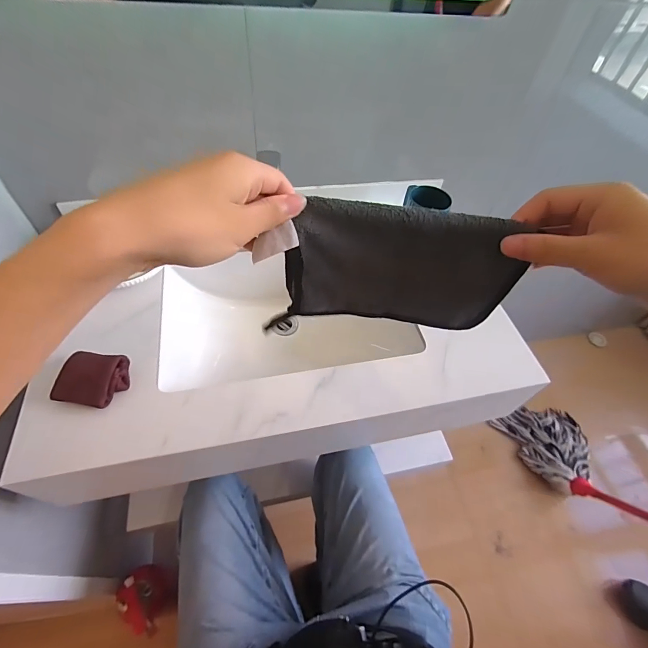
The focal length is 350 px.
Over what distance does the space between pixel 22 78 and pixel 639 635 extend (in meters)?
2.053

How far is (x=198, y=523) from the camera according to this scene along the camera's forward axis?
66.0 centimetres

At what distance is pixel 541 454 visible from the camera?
133.6cm

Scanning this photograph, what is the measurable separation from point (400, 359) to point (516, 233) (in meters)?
0.360

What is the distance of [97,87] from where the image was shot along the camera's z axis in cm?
57.2

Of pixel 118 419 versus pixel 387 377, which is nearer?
pixel 118 419

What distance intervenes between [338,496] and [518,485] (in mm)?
973

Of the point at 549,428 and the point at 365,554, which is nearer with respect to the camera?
the point at 365,554

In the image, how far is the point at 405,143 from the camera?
0.841 meters

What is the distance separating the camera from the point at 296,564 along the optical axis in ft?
3.753

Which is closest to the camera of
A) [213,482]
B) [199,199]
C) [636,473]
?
[199,199]

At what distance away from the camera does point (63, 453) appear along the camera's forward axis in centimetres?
47.6

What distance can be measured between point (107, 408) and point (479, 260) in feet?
1.694

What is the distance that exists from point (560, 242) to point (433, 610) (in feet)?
1.981

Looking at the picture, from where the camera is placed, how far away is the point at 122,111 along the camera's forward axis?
1.998 ft

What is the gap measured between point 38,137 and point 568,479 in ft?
5.591

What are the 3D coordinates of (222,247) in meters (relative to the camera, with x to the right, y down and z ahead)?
(-0.062, -0.047, 0.217)

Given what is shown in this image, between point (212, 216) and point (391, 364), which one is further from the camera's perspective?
point (391, 364)

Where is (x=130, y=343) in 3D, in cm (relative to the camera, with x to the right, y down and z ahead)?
(-31.7, 3.1, 58.0)

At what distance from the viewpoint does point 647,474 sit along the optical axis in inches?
83.23

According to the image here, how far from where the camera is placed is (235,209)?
21.7 cm

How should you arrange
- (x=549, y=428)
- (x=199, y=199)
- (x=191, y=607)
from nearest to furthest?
(x=199, y=199) < (x=191, y=607) < (x=549, y=428)

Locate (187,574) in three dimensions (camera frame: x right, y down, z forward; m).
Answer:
(-0.237, 0.435, 0.616)
